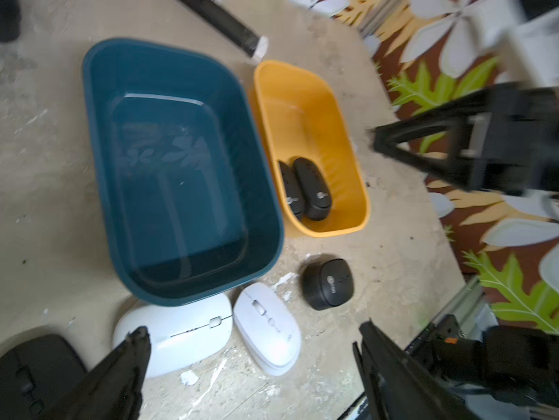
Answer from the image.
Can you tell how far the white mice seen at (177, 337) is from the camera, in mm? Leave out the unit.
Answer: 203
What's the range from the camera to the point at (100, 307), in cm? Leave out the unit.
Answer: 20.0
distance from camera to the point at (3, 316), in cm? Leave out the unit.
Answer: 16.4
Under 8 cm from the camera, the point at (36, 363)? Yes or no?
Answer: no
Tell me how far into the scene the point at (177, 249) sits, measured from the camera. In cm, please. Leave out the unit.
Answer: 24.8
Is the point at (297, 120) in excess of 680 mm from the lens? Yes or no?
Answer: no
